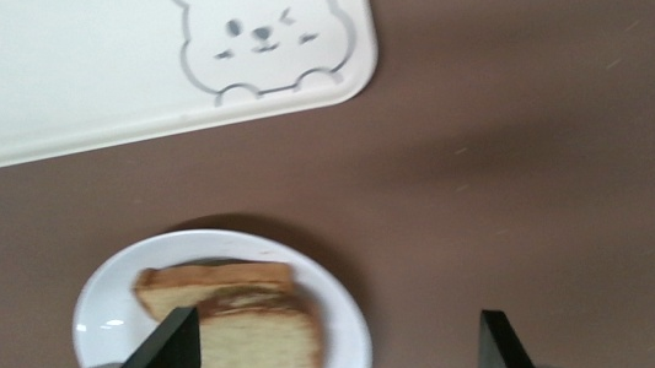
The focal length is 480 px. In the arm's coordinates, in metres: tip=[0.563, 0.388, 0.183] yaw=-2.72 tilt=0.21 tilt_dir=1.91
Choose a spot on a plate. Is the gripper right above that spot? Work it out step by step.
Plate: at (111, 324)
Going straight down, the gripper lands at: (362, 148)
Error right in the image ≈ -0.197 m
Error up in the image ≈ -0.135 m
Image right, in the arm's axes = (cos(yaw), sin(yaw)) = (cos(-2.72), sin(-2.72)) = (-0.912, -0.409)
Image up, in the arm's axes = (-sin(yaw), cos(yaw)) = (0.409, -0.912)
Move = error right × image right + error up × image up = -0.197 × (-0.912, -0.409) + (-0.135) × (0.409, -0.912) = (0.124, 0.204) m
Goal = tip + move = (0.563, 0.388) + (0.124, 0.204) = (0.687, 0.592) m
Length of the move = √(0.124² + 0.204²) = 0.239 m
Lined up (within 0.02 m)? 0.239 ≥ 0.02, so no
